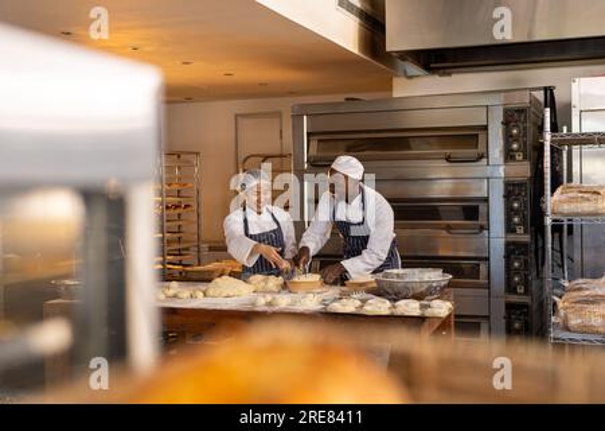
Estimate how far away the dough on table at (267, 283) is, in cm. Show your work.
Endpoints: (246, 281), (284, 283)
Real size ≈ 14.5 cm
Size in the image = √((284 − 246)² + (283 − 281)²) = 38 px
Focal length ≈ 740 px
Depth = focal length × real size ÷ size in the image = 740 × 14.5 ÷ 38 = 282.4 cm
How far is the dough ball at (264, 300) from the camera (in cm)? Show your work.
Endpoints: (254, 301), (272, 300)
Real size ≈ 5.9 cm
Size in the image = √((272 − 254)² + (301 − 300)²) = 18 px
Depth = focal length × real size ÷ size in the image = 740 × 5.9 ÷ 18 = 242.6 cm
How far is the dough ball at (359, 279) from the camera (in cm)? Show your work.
Endpoints: (347, 281), (374, 279)
Real size ≈ 10.2 cm
Size in the image = √((374 − 347)² + (281 − 279)²) = 27 px
Depth = focal length × real size ÷ size in the image = 740 × 10.2 ÷ 27 = 279.6 cm
